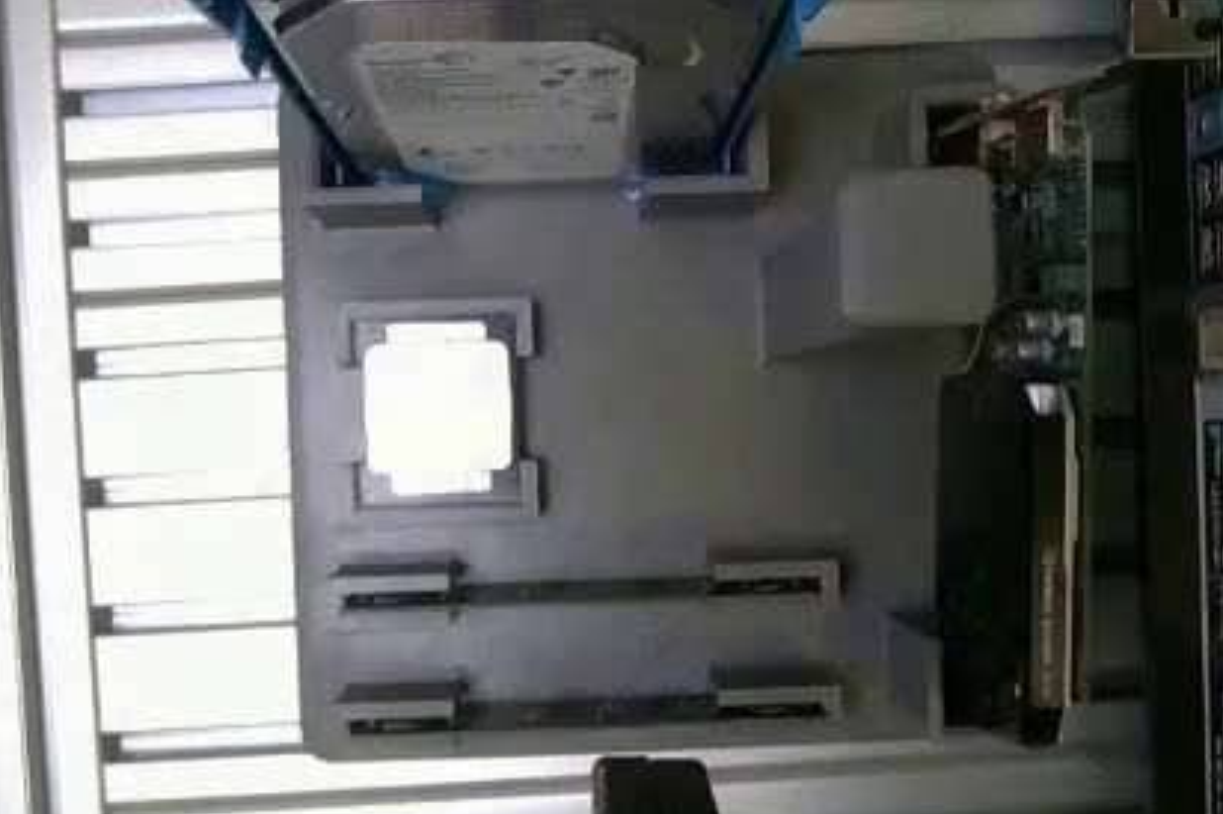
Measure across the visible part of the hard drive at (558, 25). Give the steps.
Actual size ≈ 10.9 cm
Edge pixels: (230, 30), (803, 23)
Apparent size = √((803 - 230)² + (30 - 23)²) = 573 px
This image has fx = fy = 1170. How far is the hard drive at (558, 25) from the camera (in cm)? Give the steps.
Depth = focal length · actual size / apparent size = 1170 · 10.9 / 573 = 22.3 cm
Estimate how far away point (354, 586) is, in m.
0.332
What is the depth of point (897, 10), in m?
0.358
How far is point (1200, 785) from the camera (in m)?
0.345
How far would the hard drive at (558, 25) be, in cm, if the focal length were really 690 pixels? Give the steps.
Depth = focal length · actual size / apparent size = 690 · 10.9 / 573 = 13.1 cm
